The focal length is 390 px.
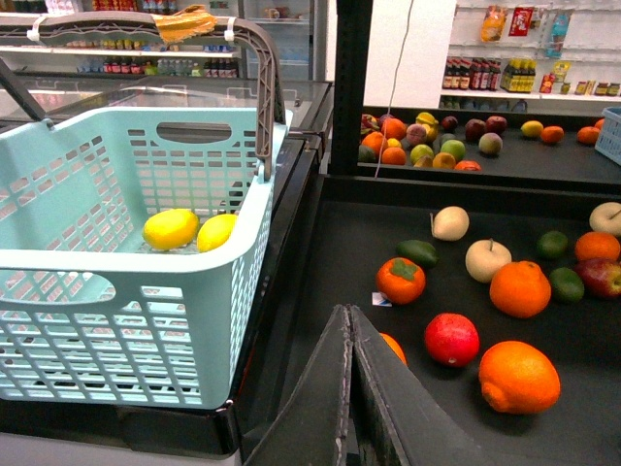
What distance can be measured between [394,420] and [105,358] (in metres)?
0.289

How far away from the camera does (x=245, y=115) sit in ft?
1.744

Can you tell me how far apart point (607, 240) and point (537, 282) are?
0.296 metres

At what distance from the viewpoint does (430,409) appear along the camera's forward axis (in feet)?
0.216

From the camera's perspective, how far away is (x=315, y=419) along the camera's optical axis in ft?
0.206

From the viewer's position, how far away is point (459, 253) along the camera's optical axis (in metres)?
0.843

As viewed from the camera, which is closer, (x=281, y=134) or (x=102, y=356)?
(x=102, y=356)

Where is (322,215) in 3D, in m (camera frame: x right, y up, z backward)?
(0.031, 0.056, -0.984)

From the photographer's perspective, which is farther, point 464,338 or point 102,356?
point 464,338

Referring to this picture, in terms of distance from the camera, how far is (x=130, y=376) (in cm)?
31.2

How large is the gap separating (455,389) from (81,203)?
1.827ft

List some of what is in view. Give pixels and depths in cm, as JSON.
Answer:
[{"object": "teal basket", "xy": [127, 331], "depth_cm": 27.2}, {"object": "red fruit", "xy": [451, 338], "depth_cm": 55.5}]

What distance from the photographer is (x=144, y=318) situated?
0.278 m

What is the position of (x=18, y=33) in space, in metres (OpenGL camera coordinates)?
(-0.241, 0.168, -0.318)

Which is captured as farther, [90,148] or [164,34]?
[90,148]

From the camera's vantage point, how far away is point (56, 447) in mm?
399

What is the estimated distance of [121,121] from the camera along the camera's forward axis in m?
0.542

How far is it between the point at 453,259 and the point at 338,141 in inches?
16.59
